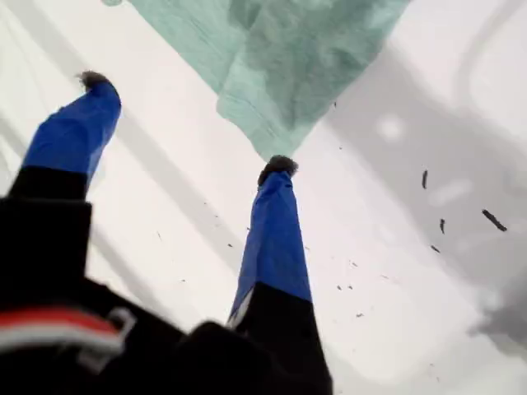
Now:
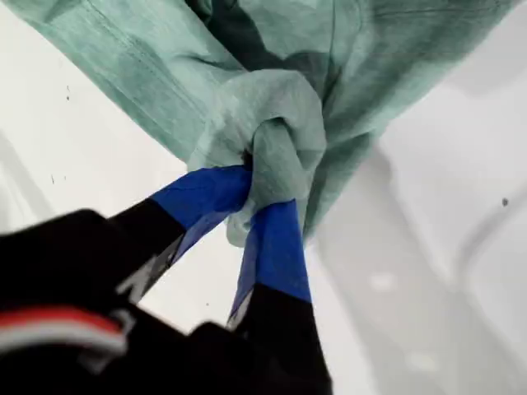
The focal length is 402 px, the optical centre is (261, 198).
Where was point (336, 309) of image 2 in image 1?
[425, 74]
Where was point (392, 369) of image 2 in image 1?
[491, 136]
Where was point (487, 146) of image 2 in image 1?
out of view
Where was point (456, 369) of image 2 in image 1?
out of view
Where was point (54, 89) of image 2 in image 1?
out of view
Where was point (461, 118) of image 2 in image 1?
out of view
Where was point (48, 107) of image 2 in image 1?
out of view
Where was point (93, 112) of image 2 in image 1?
out of view
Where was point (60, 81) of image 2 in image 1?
out of view
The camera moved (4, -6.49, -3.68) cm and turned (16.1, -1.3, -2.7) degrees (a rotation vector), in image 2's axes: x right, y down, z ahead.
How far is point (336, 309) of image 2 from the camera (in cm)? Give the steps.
Match in image 1: (425, 74)
Lens distortion: small
Corrected for the turn = (425, 74) rotated by (-16.1, 1.3, 2.7) degrees = (431, 198)
Disparity in y = 198 - 309 = -111 px
Pixels from centre = 198 - 198 = 0 px
Depth = (focal length * move down - pixels from centre * move ahead) / disparity = (402 * (-6.49) - 0 * (-3.68)) / (-111) = (-2608.98 - 0) / (-111) = -2608.98 / (-111) = 23.5 cm
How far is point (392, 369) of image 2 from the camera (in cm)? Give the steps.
Match in image 1: (491, 136)
Lens distortion: small
Corrected for the turn = (491, 136) rotated by (-16.1, 1.3, 2.7) degrees = (503, 261)
Disparity in x = 503 - 392 = 111 px
Pixels from centre = 503 - 261 = 242 px
Depth = (focal length * move right - pixels from centre * move ahead) / disparity = (402 * 4 - 242 * (-3.68)) / 111 = (1608 - (-890.56)) / 111 = 2498.56 / 111 = 22.5 cm
